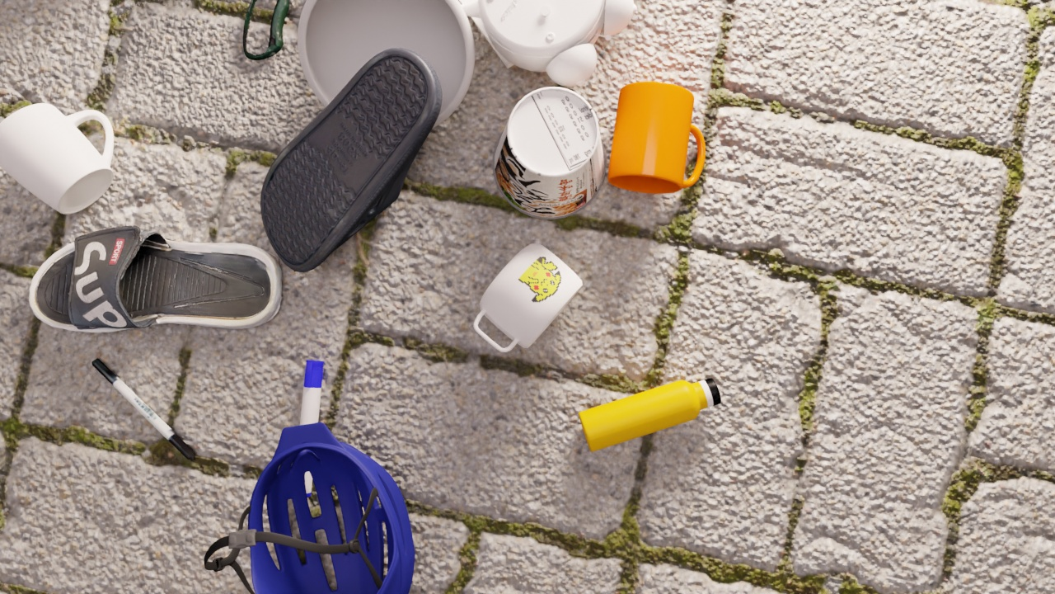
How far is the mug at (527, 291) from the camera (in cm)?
76.3
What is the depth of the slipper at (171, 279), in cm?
78.8
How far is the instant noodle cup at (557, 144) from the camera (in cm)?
76.2
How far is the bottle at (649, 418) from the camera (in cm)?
78.5
